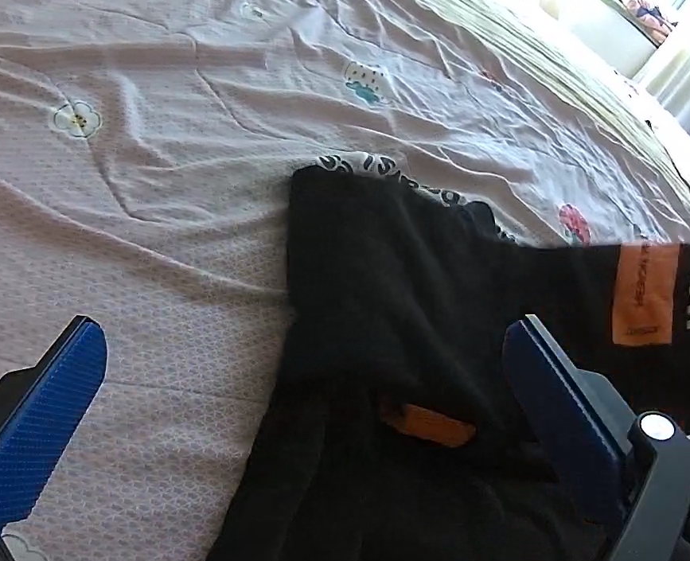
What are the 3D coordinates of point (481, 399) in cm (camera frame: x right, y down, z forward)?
(7.1, 6.4, 24.5)

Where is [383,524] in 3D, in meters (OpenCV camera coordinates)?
(0.019, 0.111, 0.202)

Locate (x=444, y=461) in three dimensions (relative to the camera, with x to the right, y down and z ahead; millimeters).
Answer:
(54, 98, 249)

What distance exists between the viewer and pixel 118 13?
331mm

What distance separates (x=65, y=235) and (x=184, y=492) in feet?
0.444

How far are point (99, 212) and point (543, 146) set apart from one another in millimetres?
564

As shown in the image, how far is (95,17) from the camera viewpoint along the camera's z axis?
31.2 cm

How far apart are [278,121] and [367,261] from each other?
0.153 m

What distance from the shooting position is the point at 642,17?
2247 millimetres

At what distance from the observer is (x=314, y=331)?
0.817 feet

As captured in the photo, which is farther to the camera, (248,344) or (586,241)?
(586,241)

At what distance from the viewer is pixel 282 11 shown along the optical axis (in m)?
0.466

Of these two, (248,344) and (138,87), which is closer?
(248,344)

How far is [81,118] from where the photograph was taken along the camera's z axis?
0.262 meters

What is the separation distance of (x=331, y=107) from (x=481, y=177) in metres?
0.162

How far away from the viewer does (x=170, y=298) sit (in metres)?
0.231

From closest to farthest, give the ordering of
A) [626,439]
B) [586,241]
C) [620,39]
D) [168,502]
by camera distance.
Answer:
[626,439], [168,502], [586,241], [620,39]

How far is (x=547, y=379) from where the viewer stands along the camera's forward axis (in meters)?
0.097

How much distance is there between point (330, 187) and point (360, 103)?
0.164 meters

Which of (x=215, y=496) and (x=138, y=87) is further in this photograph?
(x=138, y=87)

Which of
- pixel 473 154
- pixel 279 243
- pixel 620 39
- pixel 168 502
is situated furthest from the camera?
pixel 620 39

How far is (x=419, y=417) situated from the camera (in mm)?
239

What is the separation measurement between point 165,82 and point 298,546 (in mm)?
314
